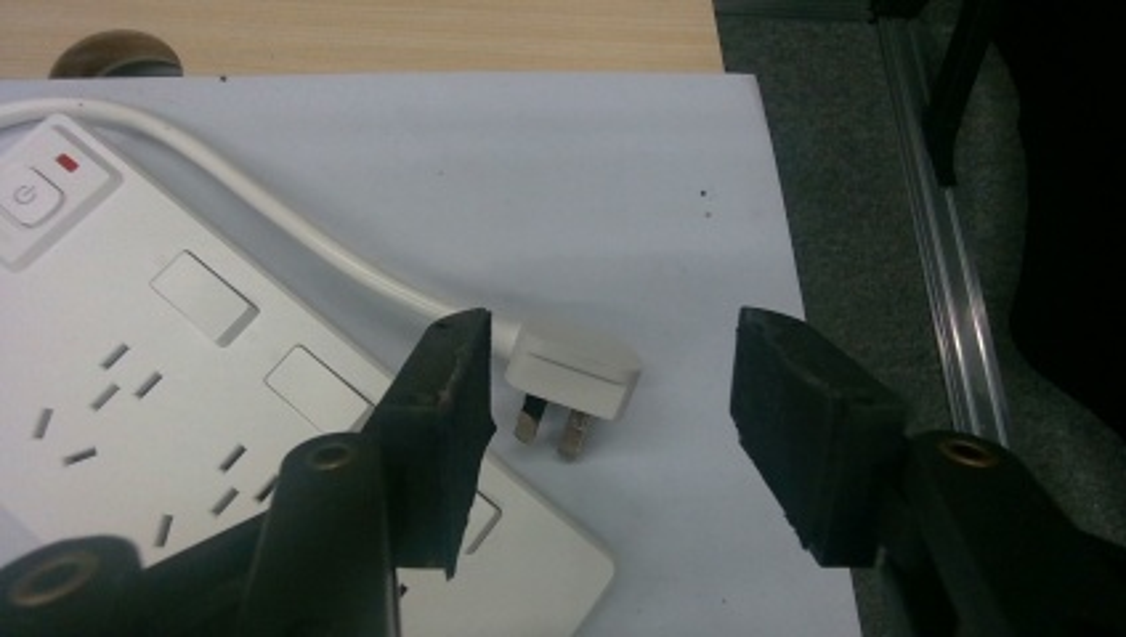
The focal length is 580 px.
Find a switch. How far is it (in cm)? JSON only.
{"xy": [200, 295], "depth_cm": 16.0}
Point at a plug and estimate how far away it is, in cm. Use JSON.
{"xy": [572, 370], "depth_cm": 15.3}
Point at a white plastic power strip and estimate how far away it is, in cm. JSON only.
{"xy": [176, 372], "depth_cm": 15.5}
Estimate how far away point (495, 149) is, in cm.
20.6
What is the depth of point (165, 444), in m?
0.15
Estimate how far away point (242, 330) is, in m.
0.16
